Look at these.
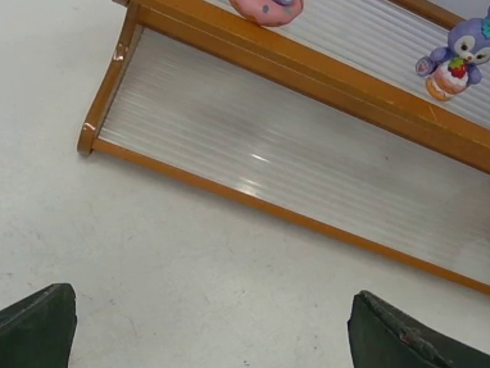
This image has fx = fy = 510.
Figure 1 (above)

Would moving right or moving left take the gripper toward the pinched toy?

Right.

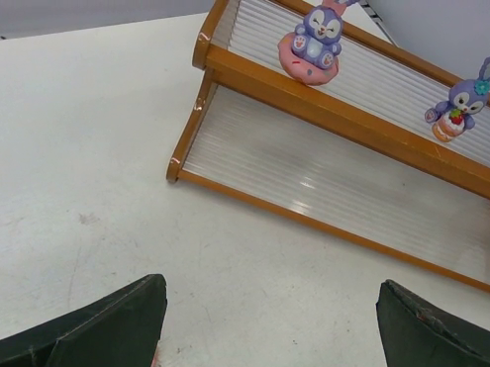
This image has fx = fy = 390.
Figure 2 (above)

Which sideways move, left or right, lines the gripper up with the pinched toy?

Right.

